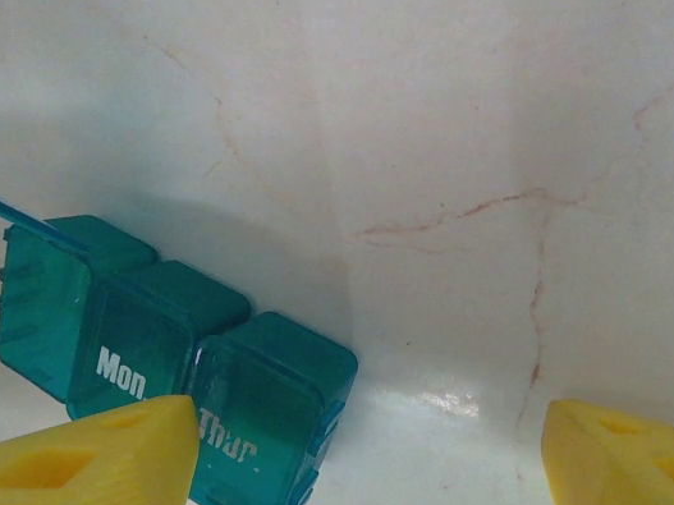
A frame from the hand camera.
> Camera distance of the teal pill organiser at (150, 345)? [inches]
About 4.2 inches
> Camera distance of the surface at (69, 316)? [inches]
About 4.5 inches
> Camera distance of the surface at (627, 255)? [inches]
About 3.4 inches
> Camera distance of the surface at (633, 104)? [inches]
About 3.2 inches
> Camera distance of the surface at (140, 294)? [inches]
About 4.2 inches
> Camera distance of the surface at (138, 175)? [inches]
About 5.0 inches
